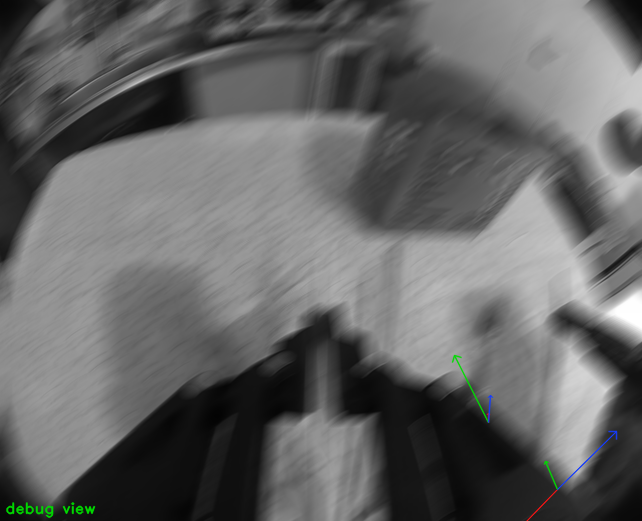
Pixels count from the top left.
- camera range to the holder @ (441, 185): 189 mm
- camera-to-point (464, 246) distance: 255 mm
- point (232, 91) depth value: 759 mm
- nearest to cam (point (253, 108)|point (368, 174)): point (368, 174)
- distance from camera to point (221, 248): 204 mm
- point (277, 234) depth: 220 mm
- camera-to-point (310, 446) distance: 139 mm
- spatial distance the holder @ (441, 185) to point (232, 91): 920 mm
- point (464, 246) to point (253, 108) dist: 1012 mm
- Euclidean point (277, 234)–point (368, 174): 112 mm
